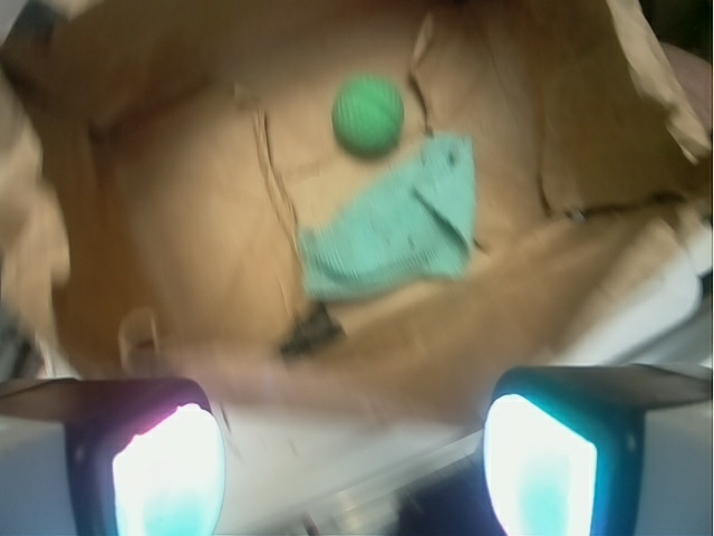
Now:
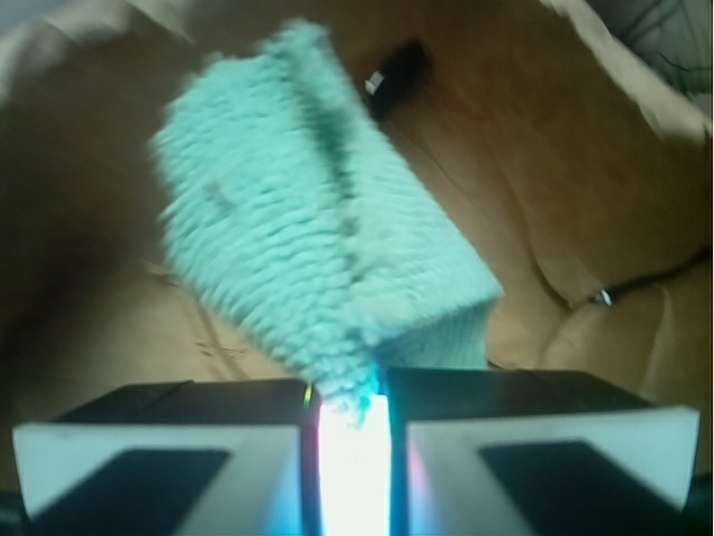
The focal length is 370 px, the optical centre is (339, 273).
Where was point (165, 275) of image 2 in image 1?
[245, 99]
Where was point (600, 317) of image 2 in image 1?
[569, 229]
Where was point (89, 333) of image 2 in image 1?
[176, 132]
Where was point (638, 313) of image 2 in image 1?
[594, 231]
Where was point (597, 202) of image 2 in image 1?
[599, 135]
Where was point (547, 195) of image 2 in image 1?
[567, 118]
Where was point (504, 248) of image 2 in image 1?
[521, 153]
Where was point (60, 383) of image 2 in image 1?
[151, 165]
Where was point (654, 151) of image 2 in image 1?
[648, 106]
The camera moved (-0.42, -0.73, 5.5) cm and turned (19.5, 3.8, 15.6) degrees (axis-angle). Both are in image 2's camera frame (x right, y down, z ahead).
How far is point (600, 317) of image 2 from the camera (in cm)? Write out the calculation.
In image 1: (569, 229)
Lens distortion: too large to triangulate
Depth ≈ 16.7 cm
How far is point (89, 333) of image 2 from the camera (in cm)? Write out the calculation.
In image 1: (176, 132)
Lens distortion: too large to triangulate
Depth ≈ 17.2 cm
